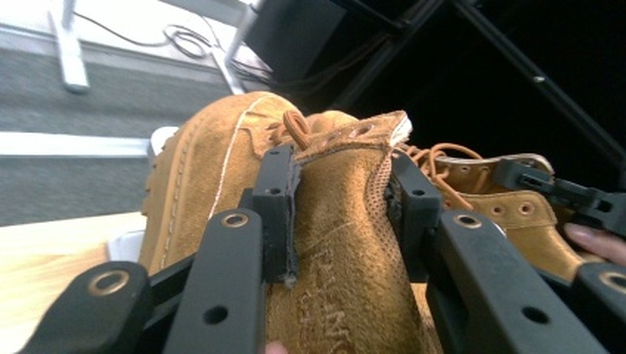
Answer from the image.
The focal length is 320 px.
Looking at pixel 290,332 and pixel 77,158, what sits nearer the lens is pixel 290,332.
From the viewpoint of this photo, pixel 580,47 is 41 in away.
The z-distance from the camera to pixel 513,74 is 47 in.
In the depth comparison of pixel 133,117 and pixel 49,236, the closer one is pixel 49,236.
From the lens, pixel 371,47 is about 58 in away.
